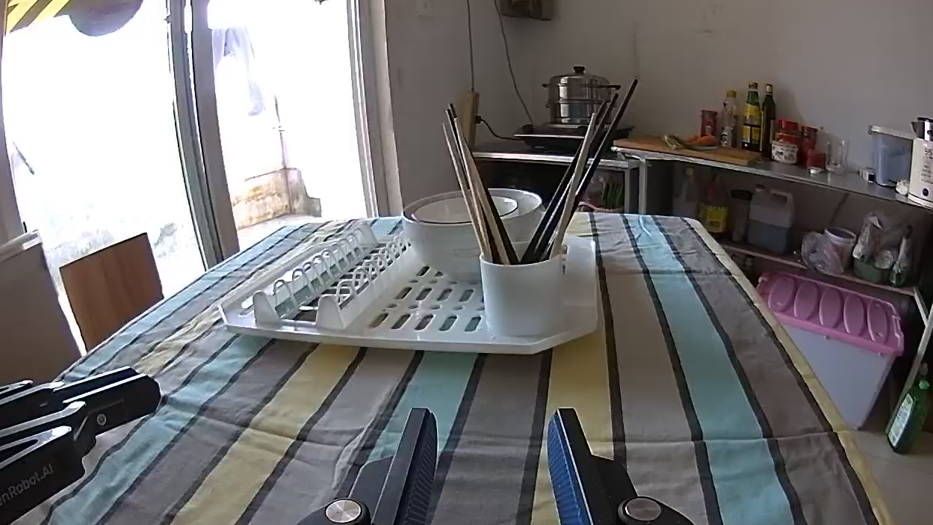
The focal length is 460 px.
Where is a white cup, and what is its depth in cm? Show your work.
Location: (522, 296)
Endpoints: (483, 298), (562, 296)
Apparent size = sqrt((562 - 483)^2 + (298 - 296)^2) = 79 px
Physical size ≈ 6.4 cm
Depth = focal length * physical size / apparent size = 460 * 6.4 / 79 = 37.3 cm
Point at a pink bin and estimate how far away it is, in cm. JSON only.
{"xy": [850, 336], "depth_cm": 99.8}
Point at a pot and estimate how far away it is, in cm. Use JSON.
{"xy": [576, 93], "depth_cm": 150.1}
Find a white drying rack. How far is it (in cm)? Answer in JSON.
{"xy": [327, 276], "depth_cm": 52.5}
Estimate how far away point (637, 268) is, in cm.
51.8
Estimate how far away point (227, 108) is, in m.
2.431
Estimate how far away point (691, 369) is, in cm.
33.3
